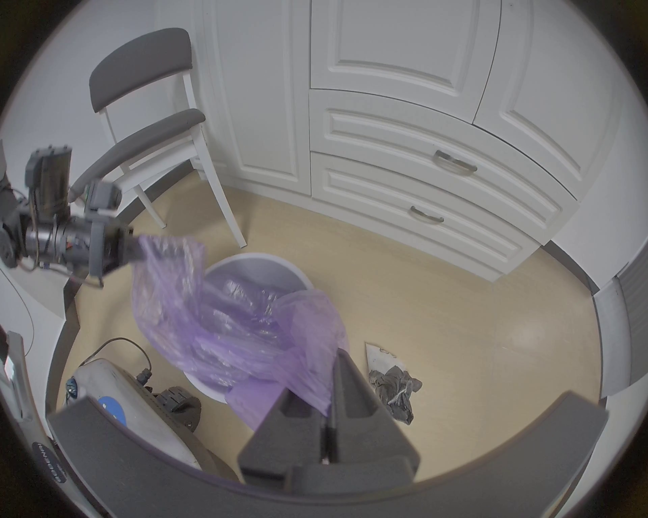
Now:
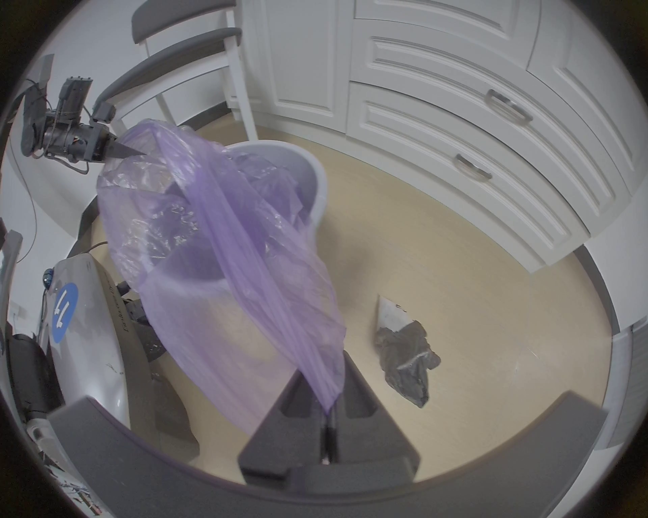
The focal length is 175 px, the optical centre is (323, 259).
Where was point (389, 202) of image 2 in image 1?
[358, 255]
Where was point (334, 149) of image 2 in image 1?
[302, 207]
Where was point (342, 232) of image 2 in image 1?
[324, 293]
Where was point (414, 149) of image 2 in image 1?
[373, 206]
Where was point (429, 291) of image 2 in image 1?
[404, 327]
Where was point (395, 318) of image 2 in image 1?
[381, 361]
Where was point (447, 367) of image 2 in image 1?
[428, 384]
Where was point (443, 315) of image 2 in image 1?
[419, 343]
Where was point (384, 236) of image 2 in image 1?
[359, 289]
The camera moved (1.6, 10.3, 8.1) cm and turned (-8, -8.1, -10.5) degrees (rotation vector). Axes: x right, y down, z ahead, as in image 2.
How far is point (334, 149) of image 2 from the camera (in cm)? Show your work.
In image 1: (302, 207)
Lens distortion: too large to triangulate
Depth ≈ 60.9 cm
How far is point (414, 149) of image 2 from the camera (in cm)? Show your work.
In image 1: (373, 206)
Lens distortion: too large to triangulate
Depth ≈ 41.4 cm
